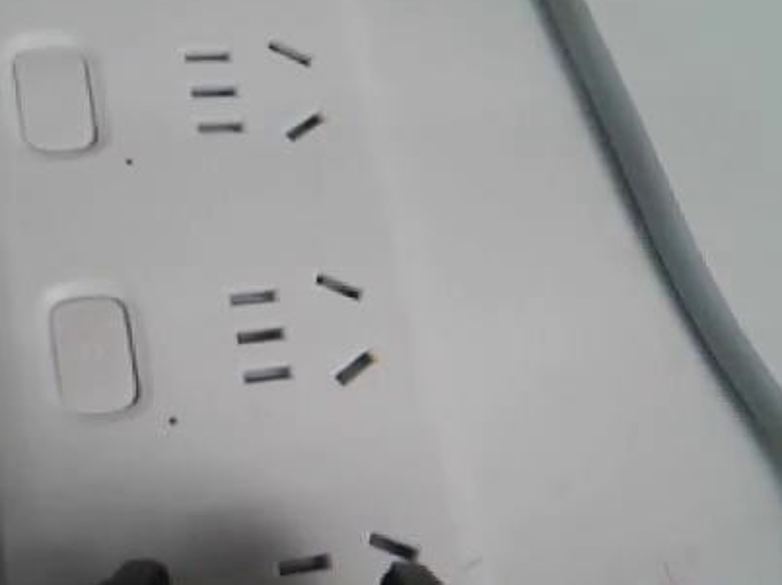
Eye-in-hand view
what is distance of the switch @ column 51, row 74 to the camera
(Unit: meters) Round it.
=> Around 0.16 m.
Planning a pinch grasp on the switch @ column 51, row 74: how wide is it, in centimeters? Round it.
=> Roughly 1 cm.
